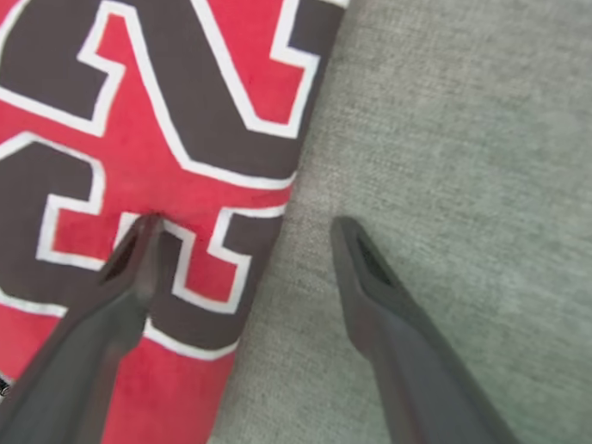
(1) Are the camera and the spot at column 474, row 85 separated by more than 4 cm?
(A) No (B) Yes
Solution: (B)
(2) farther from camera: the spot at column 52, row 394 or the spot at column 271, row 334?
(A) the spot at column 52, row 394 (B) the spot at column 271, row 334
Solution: (B)
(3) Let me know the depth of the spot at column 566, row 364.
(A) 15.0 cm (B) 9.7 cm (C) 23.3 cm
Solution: (B)
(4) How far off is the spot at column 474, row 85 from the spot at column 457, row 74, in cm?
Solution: 0.4 cm
